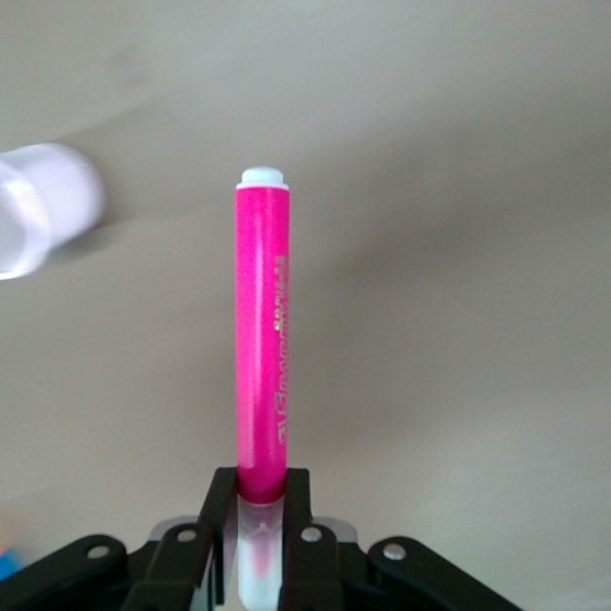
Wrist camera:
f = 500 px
Question: Not the length, the width: how wide is the pink marker in cm? Answer in JSON.
Answer: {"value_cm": 1.4}

Question: If you measured the pink marker with a tape, what would you get along its longest side in cm? Answer in JSON.
Answer: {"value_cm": 9.8}

Question: what depth is the pink marker at
(Unit: cm) Answer in JSON.
Answer: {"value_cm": 13.5}

